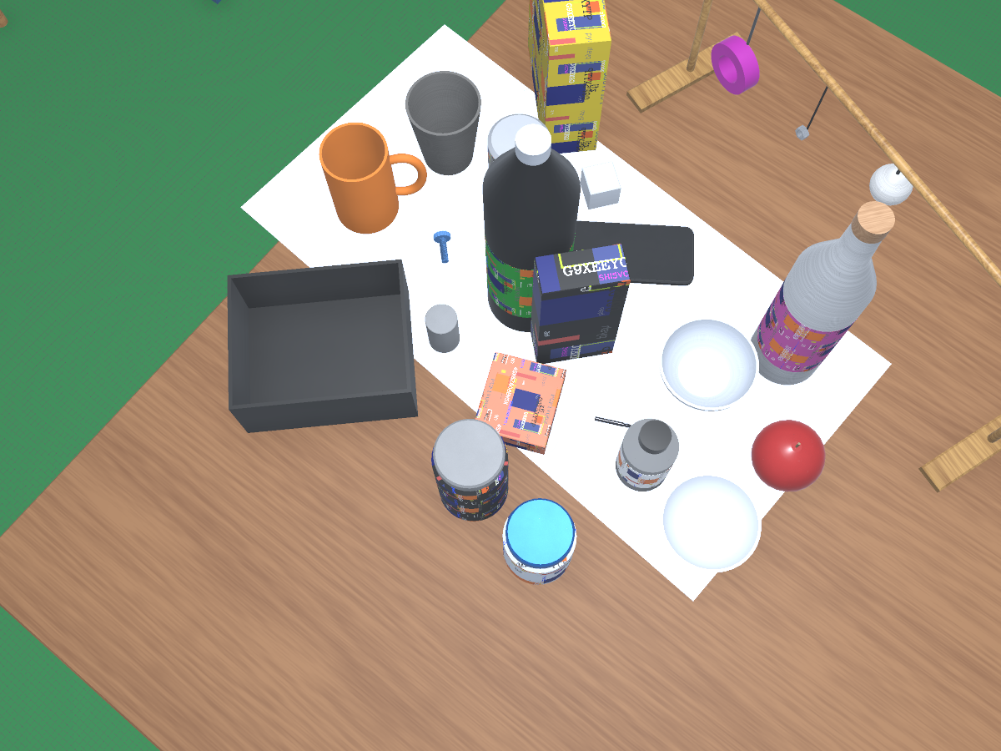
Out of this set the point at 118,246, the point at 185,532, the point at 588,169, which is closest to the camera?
the point at 185,532

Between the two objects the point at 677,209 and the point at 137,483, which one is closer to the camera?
the point at 137,483

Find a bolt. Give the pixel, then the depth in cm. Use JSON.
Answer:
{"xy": [442, 240], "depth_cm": 116.2}

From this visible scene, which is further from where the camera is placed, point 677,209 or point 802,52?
point 677,209

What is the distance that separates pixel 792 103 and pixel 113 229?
54.43 inches

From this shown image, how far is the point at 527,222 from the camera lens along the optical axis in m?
0.913

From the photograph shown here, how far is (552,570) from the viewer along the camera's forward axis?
0.972 metres

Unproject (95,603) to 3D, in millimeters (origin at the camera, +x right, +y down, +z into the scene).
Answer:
(-405, 228, 1043)

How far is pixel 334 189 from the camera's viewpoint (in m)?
1.101

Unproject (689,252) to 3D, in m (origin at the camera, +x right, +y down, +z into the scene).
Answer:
(0.210, -0.137, 1.160)

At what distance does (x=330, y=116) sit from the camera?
7.034 feet

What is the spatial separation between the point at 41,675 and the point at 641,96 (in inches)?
54.13

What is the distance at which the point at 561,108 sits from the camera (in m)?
1.128

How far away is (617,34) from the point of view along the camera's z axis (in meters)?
1.270

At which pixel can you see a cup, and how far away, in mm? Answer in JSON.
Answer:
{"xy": [445, 113], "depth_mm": 1190}

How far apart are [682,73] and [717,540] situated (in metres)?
0.555

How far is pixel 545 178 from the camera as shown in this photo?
886mm

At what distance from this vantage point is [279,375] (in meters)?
1.120

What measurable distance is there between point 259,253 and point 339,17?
1.882ft
